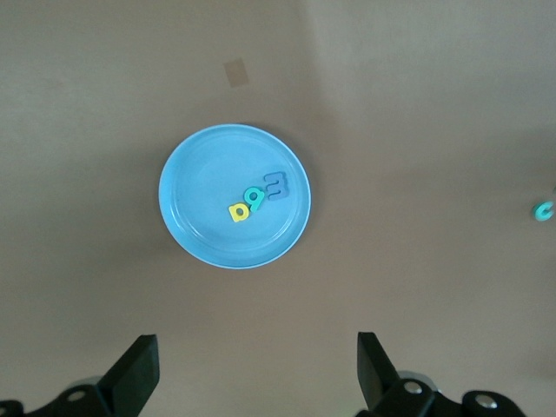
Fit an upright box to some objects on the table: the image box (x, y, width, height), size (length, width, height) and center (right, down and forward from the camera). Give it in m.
- blue plate: [159, 124, 152, 145], [0.193, 0.191, 0.021], [-0.058, -0.013, 0.455] m

